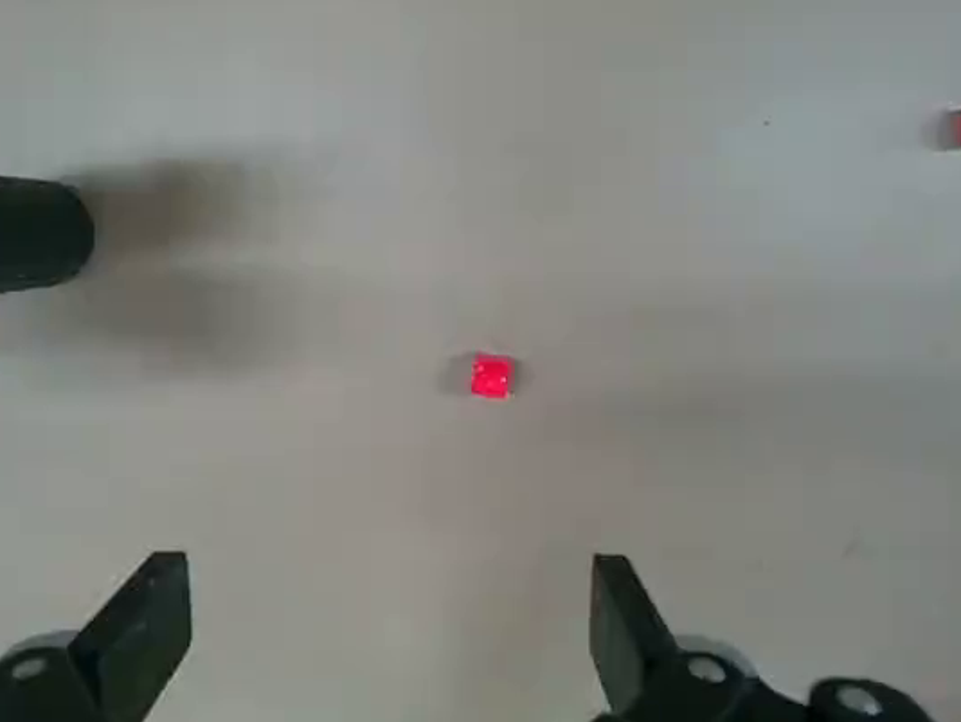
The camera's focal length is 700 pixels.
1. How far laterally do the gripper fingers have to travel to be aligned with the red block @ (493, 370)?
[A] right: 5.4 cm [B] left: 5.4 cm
A
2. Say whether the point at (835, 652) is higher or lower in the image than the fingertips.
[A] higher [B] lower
B
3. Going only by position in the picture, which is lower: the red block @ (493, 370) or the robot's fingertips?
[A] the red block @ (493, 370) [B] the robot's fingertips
B
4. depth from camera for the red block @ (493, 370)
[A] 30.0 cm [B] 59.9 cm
B
